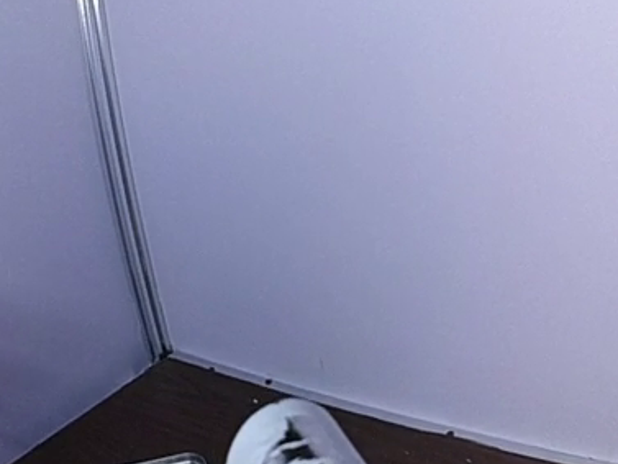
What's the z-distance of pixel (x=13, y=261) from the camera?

around 665 millimeters

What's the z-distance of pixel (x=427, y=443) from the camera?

around 582 millimeters

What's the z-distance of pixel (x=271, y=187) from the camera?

around 659 millimeters

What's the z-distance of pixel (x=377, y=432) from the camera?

around 614 millimeters

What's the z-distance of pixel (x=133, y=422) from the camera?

around 674 millimeters

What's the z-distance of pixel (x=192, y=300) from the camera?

around 806 millimeters

